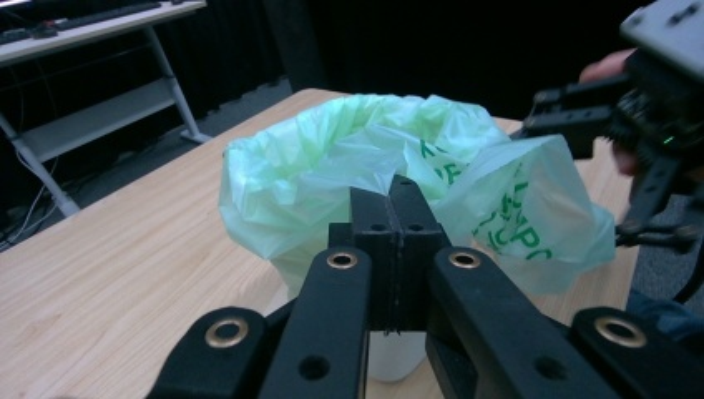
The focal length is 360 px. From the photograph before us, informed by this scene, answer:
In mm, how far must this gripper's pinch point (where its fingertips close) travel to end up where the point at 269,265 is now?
272

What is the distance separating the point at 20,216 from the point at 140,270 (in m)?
1.96

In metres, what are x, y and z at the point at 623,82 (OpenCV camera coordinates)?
(0.166, -0.072, 0.219)

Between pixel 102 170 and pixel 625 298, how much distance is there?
95.14 inches

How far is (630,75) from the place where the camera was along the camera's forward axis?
20.6cm

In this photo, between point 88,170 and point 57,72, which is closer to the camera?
point 57,72

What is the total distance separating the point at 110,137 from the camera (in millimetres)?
2036

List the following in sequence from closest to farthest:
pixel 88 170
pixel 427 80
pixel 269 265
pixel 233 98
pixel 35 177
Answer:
1. pixel 269 265
2. pixel 427 80
3. pixel 35 177
4. pixel 88 170
5. pixel 233 98

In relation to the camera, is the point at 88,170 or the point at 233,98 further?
the point at 233,98

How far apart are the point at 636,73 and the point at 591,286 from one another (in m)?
0.17

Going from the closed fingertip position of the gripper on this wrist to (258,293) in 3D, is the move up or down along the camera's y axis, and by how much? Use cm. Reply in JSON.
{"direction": "down", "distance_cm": 7.9}

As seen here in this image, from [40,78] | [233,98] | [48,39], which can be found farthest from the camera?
[233,98]

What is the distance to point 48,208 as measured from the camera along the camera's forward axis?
5.864ft

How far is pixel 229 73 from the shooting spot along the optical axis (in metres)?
2.44

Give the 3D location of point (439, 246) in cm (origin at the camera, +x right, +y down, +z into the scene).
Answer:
(2.1, 1.1, 8.5)

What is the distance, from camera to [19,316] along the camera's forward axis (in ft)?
1.16

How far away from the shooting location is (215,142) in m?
0.61

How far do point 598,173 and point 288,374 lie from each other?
1.513 feet

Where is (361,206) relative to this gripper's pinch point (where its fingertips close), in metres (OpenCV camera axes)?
(-0.007, -0.005, -0.011)

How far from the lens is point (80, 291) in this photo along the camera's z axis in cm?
36.9

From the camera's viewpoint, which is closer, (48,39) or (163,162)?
(48,39)

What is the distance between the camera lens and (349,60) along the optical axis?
60.38 inches

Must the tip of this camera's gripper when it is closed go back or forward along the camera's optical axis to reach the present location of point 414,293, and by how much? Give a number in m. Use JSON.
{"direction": "back", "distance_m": 0.025}

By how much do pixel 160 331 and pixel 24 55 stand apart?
1.67m

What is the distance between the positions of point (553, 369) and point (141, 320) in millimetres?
367

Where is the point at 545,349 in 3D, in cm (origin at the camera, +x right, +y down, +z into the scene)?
(2.8, 2.2, 5.2)

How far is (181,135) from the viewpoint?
219.6 centimetres
